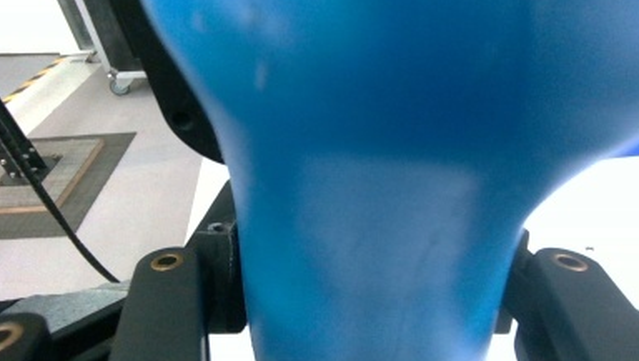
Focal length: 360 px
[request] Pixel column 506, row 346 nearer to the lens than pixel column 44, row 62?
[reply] Yes
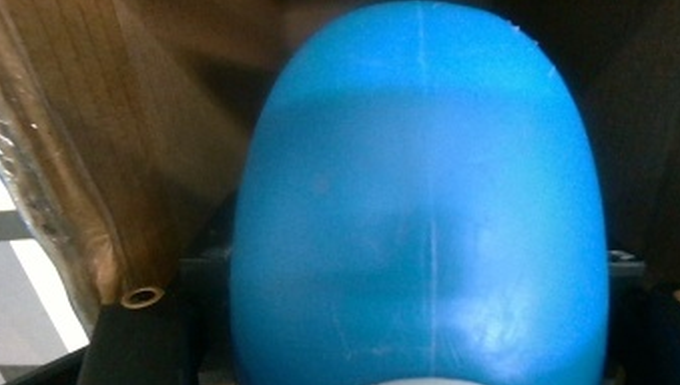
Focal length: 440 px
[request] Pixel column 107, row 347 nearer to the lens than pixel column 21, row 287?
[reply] Yes
